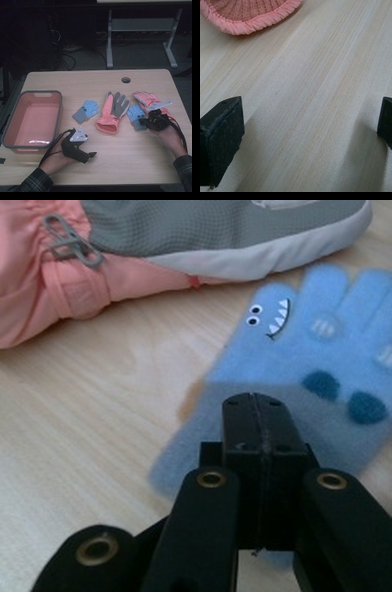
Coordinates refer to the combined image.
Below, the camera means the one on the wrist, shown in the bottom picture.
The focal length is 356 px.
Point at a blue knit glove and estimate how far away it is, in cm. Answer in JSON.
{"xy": [325, 375], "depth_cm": 13.5}
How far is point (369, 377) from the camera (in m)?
0.13
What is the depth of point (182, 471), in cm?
13.1
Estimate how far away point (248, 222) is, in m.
0.15
